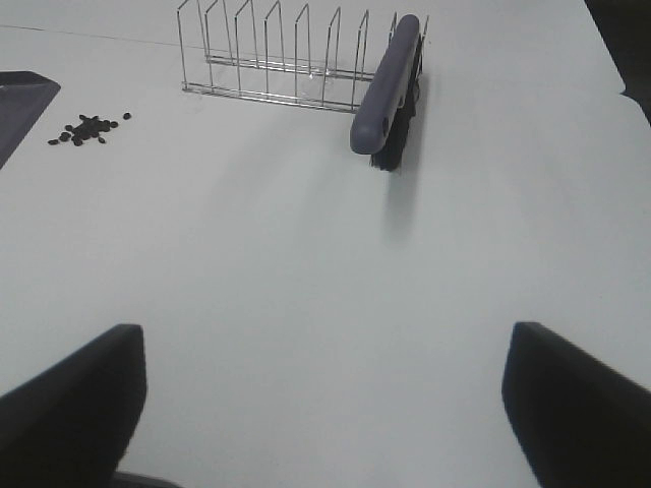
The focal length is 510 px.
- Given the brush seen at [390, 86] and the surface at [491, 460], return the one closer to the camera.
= surface at [491, 460]
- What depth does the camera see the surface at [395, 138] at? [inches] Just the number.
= 21.6
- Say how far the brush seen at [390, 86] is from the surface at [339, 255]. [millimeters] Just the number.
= 160
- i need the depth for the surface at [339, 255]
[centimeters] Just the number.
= 47.4
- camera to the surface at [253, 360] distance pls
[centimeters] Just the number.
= 39.6
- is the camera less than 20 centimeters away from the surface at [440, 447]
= No.
